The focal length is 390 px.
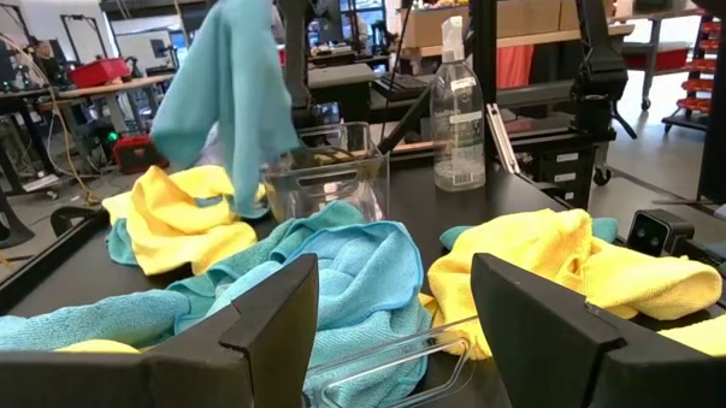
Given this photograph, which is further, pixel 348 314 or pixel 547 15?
pixel 547 15

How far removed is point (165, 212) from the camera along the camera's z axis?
51.0cm

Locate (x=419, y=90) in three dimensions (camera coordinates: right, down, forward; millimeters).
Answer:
(169, -337, 1169)

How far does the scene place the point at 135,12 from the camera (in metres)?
4.472

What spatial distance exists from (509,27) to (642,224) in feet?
8.214

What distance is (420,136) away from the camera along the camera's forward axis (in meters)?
0.873

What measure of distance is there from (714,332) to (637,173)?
2.886m

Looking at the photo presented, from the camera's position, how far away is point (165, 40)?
15.092 ft

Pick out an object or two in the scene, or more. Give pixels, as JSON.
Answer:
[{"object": "clear basket", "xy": [323, 181]}]

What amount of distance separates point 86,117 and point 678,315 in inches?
194.43

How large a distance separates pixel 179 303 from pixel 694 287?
17.57 inches

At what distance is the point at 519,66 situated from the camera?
9.326 feet

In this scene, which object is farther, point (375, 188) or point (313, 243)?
point (375, 188)

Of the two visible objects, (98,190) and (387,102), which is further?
(98,190)

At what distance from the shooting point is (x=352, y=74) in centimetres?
119.9

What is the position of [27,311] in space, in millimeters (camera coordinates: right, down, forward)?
(-392, 125, 446)

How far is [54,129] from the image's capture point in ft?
12.435

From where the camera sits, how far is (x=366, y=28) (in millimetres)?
4126
